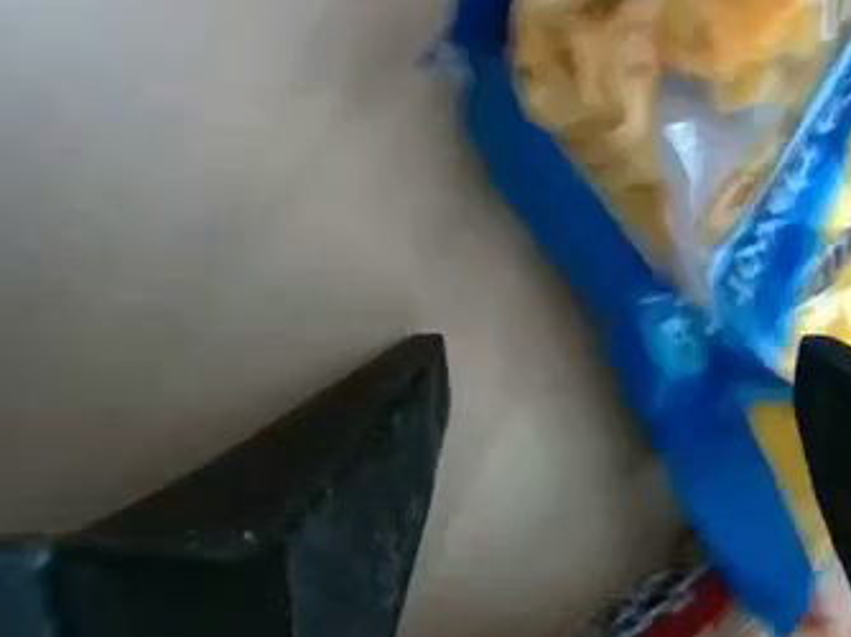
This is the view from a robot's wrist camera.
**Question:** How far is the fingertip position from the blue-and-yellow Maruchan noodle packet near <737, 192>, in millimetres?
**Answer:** 28 millimetres

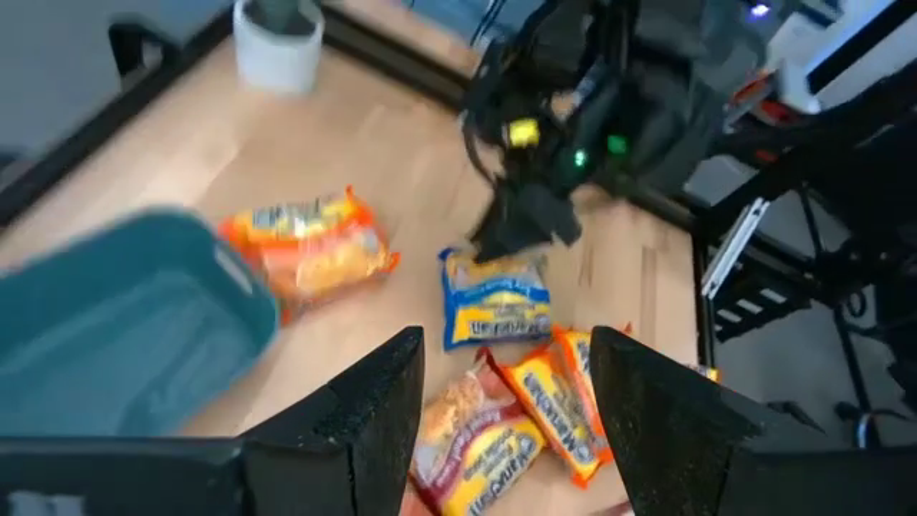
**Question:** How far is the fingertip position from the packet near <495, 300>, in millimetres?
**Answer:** 379 millimetres

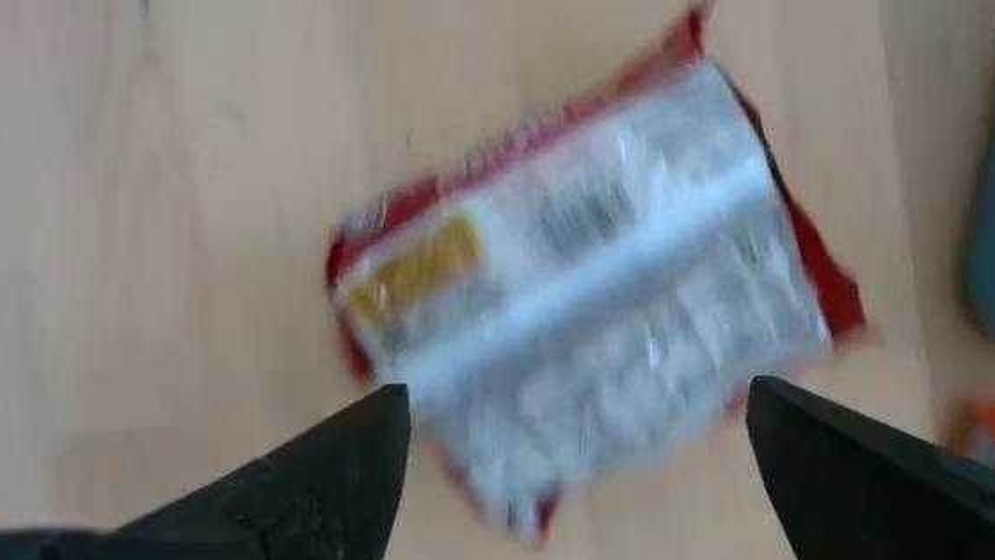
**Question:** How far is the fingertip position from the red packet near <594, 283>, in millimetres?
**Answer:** 47 millimetres

